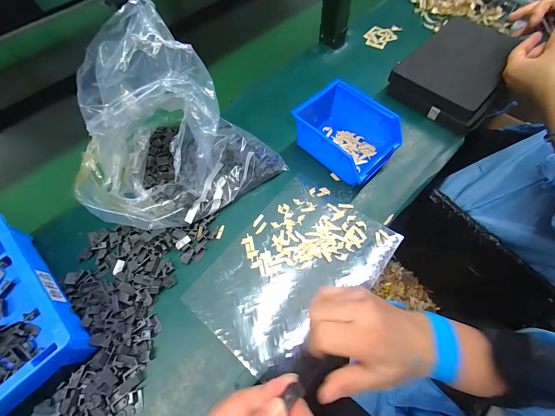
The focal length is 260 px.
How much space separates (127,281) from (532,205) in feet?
2.224

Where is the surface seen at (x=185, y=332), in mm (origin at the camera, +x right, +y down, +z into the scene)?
(-113, 153, 315)

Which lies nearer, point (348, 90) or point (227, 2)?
point (348, 90)

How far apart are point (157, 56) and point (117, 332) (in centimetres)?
31.2

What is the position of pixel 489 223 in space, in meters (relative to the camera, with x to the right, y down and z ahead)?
(0.448, 0.032, 0.540)

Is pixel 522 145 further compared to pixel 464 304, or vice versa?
pixel 464 304

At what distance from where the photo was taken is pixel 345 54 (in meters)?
0.547

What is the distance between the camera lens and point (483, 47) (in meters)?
0.480

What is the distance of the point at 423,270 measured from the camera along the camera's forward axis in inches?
30.67

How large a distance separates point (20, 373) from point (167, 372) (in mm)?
132

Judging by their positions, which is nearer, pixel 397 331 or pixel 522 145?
pixel 397 331

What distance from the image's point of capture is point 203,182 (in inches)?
13.68

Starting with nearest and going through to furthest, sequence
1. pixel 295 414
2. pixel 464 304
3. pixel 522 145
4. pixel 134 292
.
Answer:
pixel 295 414, pixel 134 292, pixel 522 145, pixel 464 304

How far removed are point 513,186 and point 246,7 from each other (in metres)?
0.771

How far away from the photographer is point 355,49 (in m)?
0.557

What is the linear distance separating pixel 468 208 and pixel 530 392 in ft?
1.551

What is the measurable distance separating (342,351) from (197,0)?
1029 mm

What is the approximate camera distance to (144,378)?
292mm

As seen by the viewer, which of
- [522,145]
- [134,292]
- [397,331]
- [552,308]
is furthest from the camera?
[522,145]

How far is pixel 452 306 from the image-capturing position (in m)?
0.685

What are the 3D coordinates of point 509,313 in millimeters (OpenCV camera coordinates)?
(462, 209, 509)

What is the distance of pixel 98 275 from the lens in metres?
0.344

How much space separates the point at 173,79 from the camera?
27.0 cm
